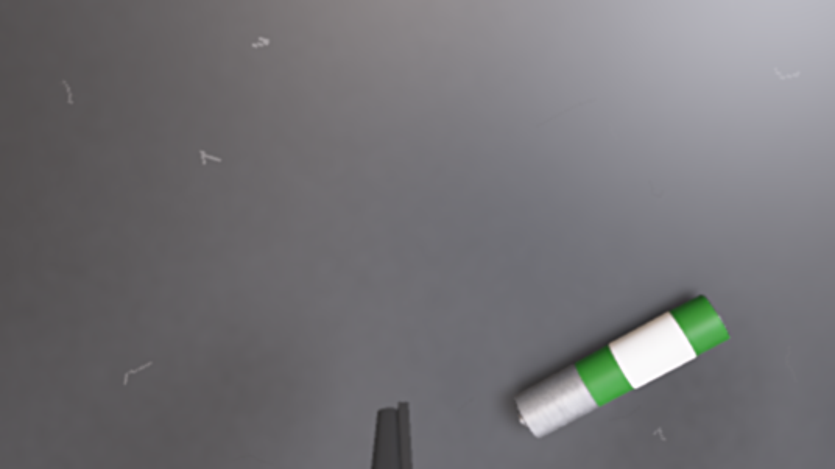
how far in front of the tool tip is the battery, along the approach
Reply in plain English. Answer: 3.7cm in the pointing direction.
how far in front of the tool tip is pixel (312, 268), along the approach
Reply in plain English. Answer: 6.0cm in the pointing direction.
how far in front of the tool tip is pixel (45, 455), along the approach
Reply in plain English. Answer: 5.0cm in the pointing direction.
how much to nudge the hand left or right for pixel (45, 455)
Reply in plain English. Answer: About 12.5cm to the left, I think.
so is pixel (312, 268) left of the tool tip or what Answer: Yes.
